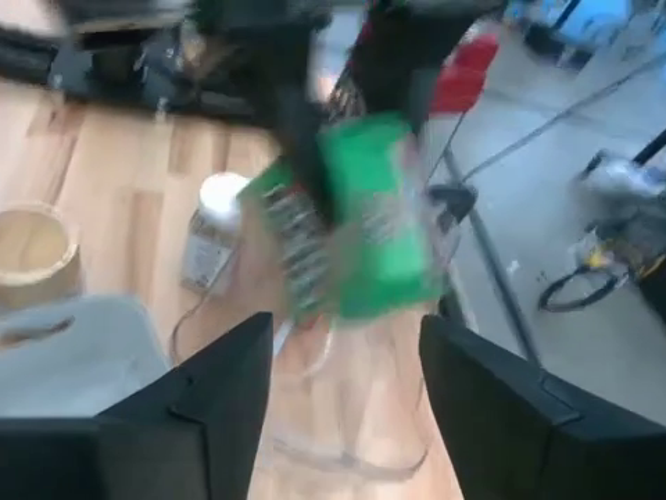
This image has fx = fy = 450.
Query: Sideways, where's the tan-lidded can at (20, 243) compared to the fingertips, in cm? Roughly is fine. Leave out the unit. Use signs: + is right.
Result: -18
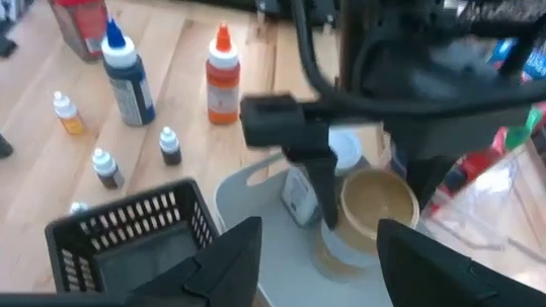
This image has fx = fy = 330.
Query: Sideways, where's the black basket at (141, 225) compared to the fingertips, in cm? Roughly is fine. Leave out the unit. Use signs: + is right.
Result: -15
